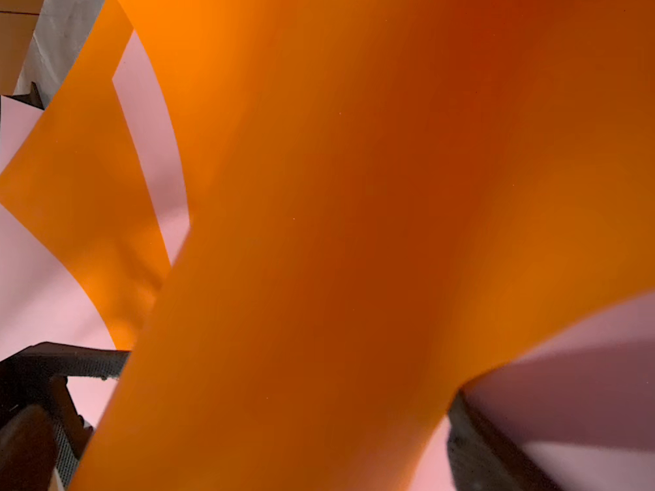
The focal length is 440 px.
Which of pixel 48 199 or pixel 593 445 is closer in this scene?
pixel 593 445

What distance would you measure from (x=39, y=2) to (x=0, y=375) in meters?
0.290

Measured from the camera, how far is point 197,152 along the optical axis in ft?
0.533

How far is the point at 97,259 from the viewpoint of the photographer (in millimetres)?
266

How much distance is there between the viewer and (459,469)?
105mm

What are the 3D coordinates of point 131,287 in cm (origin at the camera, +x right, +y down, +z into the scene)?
(-11.4, 2.3, 24.4)

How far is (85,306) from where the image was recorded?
295 millimetres

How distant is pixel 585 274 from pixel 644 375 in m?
0.017

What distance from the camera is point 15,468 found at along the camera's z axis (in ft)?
0.257

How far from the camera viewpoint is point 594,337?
0.287ft

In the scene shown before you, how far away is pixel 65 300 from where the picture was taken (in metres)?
0.294

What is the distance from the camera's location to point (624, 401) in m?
0.088

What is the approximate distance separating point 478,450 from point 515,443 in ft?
0.035

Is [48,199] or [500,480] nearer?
[500,480]

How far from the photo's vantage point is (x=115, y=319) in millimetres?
271

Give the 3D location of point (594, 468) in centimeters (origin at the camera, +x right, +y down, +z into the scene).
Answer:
(4.6, 3.6, 9.4)

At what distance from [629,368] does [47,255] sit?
32.0cm

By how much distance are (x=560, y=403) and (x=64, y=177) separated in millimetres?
261

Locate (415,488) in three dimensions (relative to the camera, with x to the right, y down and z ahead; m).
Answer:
(0.020, 0.054, 0.122)
